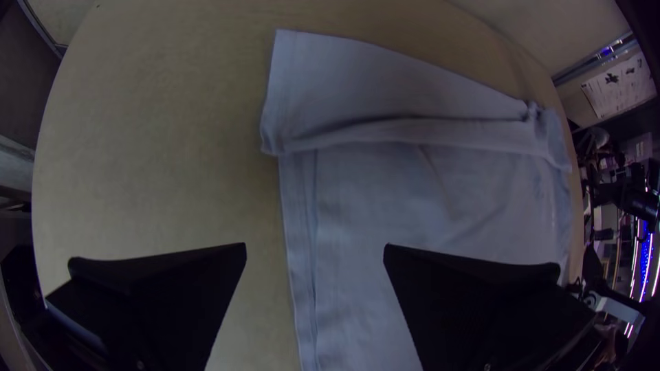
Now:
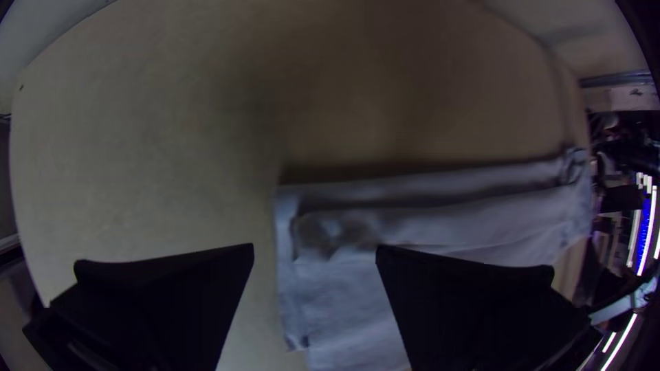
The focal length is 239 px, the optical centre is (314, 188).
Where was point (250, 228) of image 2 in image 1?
[254, 62]
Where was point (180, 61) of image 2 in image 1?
out of view
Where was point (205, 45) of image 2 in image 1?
out of view
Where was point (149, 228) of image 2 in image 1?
[183, 61]
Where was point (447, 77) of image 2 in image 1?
[393, 22]
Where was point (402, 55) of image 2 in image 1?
[359, 8]
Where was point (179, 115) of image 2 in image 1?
[225, 14]
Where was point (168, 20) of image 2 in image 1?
out of view
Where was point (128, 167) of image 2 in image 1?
[183, 33]
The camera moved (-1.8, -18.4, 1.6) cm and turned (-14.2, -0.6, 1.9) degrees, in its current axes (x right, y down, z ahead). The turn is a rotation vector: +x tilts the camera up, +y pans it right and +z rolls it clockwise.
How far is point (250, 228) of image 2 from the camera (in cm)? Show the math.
In image 1: (254, 62)
Lens distortion: too large to triangulate
Depth by eye ≈ 14.4 cm
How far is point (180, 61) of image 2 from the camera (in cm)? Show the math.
In image 1: out of view, so can't triangulate
Depth by eye ≈ 12.4 cm
